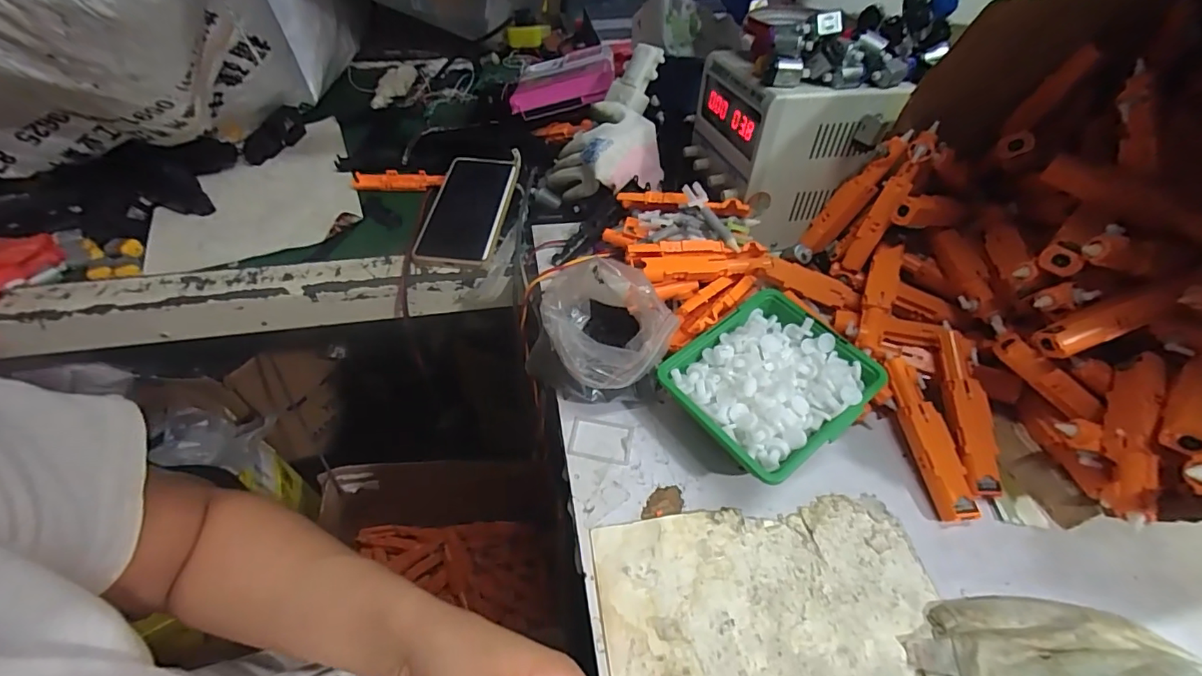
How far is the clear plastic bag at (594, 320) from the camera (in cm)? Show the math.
Endpoints: (539, 321), (679, 322)
Actual span ≈ 10.4 cm
Apparent span = √((679 − 539)² + (322 − 321)²) = 140 px
Focal length ≈ 510 px
Distance from the camera = focal length × actual span / apparent span = 510 × 10.4 / 140 = 37.9 cm
